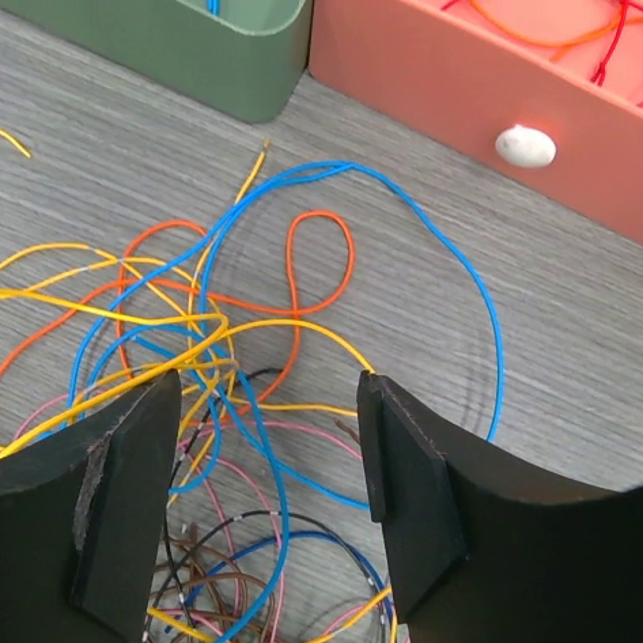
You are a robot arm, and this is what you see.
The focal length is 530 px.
Suppose you stand behind the camera facing the same way. Which shoulder, right or left, is the salmon bin at column 488, row 75 farther from?
Left.

Sorting the image centre and the salmon bin at column 488, row 75 by x descending, which comes first, the centre or the object?
The object.

